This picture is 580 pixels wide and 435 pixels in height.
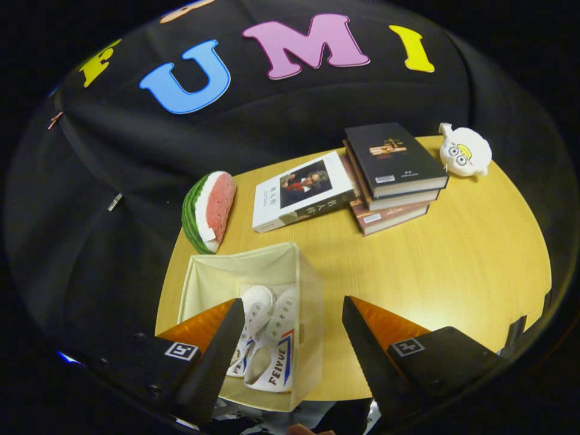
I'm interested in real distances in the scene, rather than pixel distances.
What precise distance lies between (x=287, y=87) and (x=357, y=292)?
2.344ft

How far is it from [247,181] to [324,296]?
52.3 centimetres

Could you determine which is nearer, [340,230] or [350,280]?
[350,280]

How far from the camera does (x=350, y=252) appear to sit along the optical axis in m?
0.41

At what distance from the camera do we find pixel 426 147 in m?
0.53

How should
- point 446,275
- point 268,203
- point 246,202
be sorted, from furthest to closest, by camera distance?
point 246,202
point 268,203
point 446,275

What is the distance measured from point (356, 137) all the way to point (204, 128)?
1.811 ft

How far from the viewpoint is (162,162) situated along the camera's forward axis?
70.7 cm

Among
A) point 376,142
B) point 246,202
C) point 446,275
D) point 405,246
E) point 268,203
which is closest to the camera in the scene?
point 446,275

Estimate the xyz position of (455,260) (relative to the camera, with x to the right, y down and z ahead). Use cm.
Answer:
(34.7, 9.9, 29.9)

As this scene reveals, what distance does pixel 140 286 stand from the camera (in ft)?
2.27

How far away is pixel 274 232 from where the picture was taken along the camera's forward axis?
50.6 centimetres

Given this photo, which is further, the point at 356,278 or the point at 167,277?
the point at 167,277

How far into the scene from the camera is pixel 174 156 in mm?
705

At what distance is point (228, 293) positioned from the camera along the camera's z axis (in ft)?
1.24

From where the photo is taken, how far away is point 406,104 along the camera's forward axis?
1.816 feet

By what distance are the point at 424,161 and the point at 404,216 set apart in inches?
5.96

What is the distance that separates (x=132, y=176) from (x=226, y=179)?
0.56 meters

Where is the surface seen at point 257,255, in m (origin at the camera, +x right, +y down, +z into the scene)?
(-0.047, 0.063, 0.278)

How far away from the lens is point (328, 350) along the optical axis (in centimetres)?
29.1

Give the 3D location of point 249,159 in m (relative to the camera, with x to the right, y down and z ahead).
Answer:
(-0.169, -0.278, 0.779)

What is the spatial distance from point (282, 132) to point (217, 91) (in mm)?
310

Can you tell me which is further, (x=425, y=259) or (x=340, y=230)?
(x=340, y=230)
